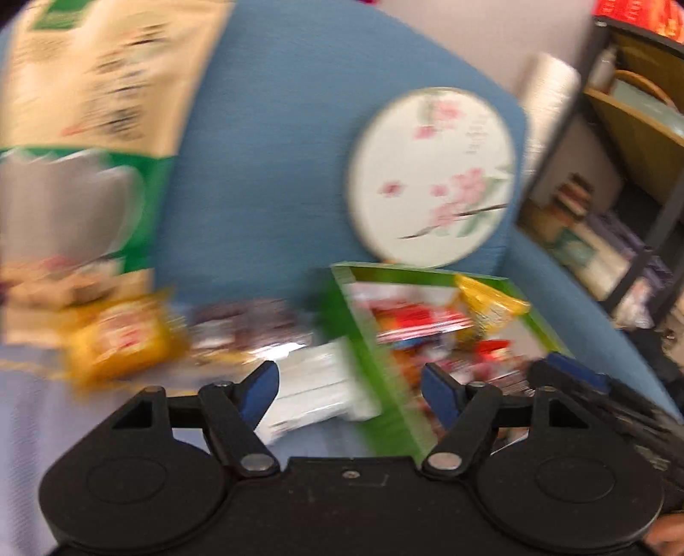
At which pixel can you see a round floral fan, and how far away, in centimeters?
(431, 175), 29 cm
